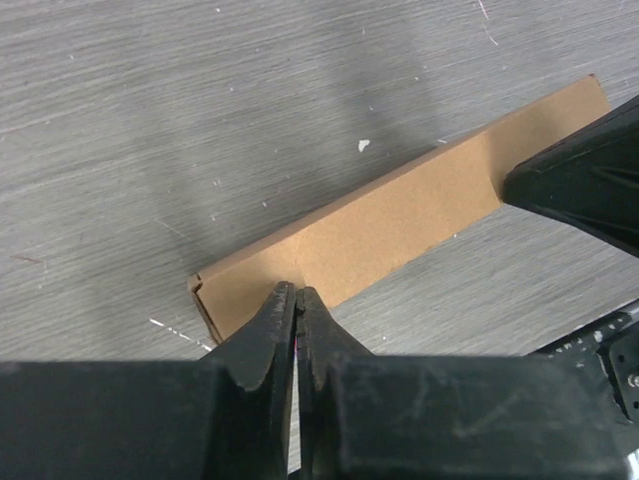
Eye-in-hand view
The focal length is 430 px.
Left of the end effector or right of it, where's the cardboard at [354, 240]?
right

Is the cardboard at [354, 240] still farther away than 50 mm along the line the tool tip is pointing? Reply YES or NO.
NO.

